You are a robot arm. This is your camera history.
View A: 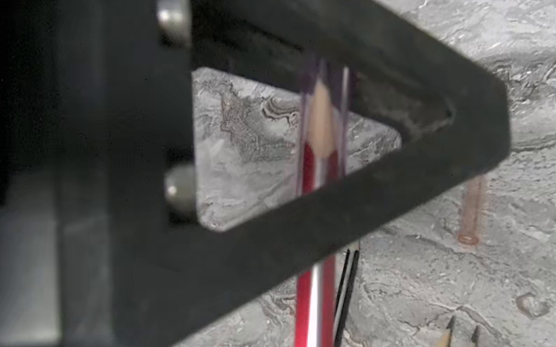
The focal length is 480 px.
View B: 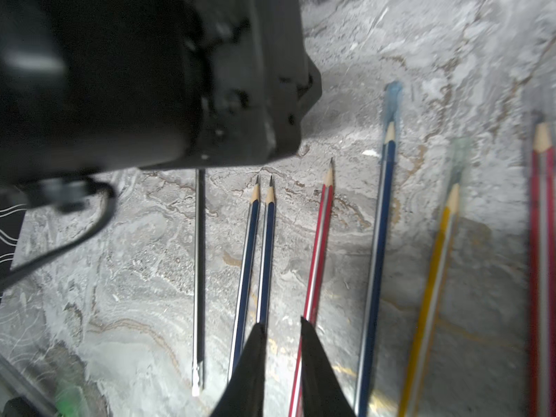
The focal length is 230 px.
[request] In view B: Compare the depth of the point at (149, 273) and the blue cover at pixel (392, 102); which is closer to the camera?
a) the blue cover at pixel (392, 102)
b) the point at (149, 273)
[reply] a
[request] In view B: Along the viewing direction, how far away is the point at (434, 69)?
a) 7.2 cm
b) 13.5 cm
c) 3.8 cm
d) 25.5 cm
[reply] b
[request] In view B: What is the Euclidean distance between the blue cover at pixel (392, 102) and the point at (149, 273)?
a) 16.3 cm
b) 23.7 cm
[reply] b
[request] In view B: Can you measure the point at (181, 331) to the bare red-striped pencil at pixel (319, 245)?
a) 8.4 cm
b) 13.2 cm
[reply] b
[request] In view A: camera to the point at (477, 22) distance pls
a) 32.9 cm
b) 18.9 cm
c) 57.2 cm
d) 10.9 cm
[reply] a
